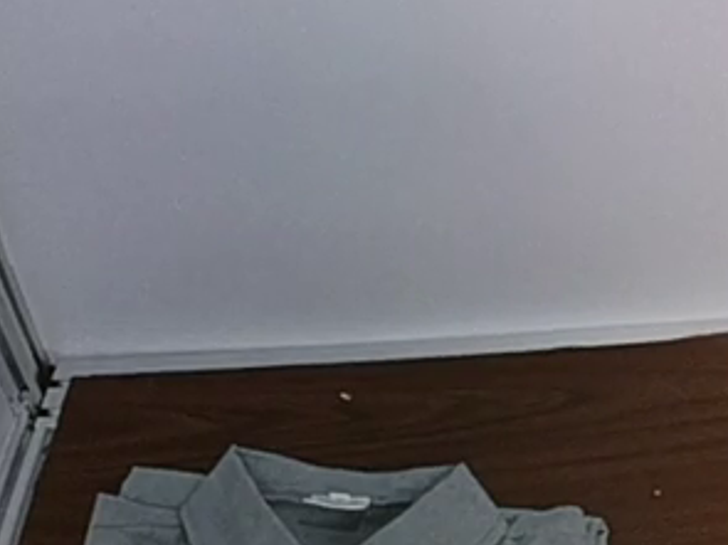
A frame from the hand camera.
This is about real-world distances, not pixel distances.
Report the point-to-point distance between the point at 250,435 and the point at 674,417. About 10.6 inches.
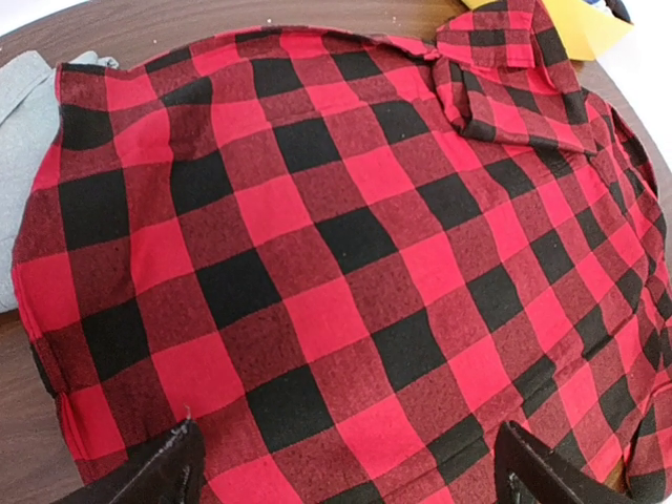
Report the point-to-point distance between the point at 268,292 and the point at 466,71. About 11.0 inches.
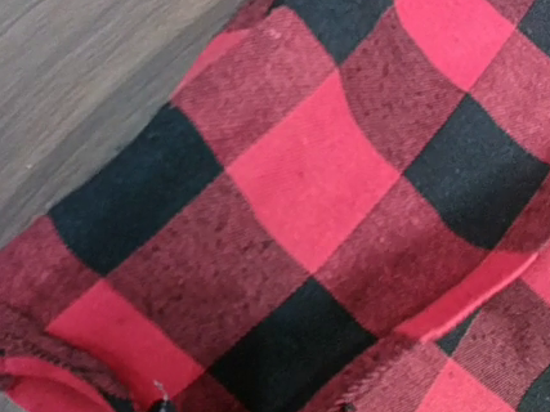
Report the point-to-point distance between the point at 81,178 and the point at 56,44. About 2.4 inches.
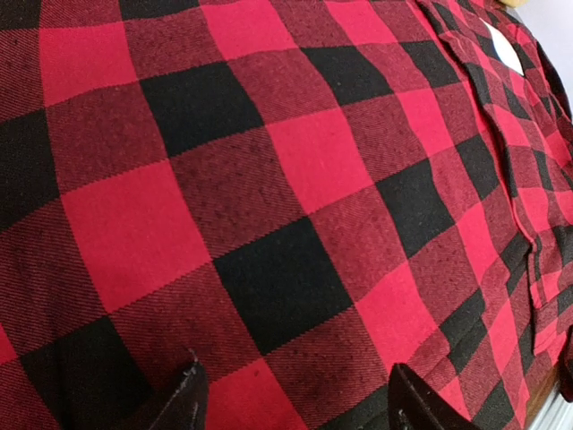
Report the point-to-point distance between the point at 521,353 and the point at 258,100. About 9.5 inches.
